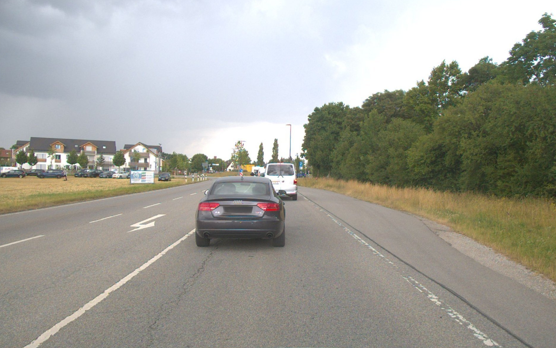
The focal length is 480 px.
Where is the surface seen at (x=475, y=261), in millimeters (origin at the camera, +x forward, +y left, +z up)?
(8582, -3560, -1506)

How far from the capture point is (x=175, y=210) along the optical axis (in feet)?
62.9

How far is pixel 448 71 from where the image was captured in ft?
160

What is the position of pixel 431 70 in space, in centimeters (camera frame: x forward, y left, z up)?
(5005, -1619, 1039)

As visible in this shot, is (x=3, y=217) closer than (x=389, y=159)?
Yes

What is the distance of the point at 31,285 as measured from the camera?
6553 mm

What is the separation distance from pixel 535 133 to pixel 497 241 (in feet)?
38.9

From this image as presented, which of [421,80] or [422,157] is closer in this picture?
[422,157]

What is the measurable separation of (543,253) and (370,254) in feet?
10.9

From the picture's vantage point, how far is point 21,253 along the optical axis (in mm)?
9050

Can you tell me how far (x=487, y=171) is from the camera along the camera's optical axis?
2569cm

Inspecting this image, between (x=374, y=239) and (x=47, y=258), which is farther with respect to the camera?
(x=374, y=239)

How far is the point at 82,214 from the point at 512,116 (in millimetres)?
19447

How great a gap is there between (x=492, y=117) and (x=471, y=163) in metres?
4.80

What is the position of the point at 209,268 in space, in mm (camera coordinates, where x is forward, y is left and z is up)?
(7634, 1088, -1424)

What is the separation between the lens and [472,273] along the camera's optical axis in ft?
24.6

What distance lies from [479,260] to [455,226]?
6.75 m

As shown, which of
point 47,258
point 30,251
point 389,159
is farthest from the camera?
point 389,159

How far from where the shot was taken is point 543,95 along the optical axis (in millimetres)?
21169

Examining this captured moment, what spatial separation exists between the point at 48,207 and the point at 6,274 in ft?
47.7

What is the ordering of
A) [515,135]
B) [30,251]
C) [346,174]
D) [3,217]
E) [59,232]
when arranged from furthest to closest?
1. [346,174]
2. [515,135]
3. [3,217]
4. [59,232]
5. [30,251]

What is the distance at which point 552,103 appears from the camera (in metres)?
23.4

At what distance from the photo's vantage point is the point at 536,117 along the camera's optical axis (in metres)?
20.8
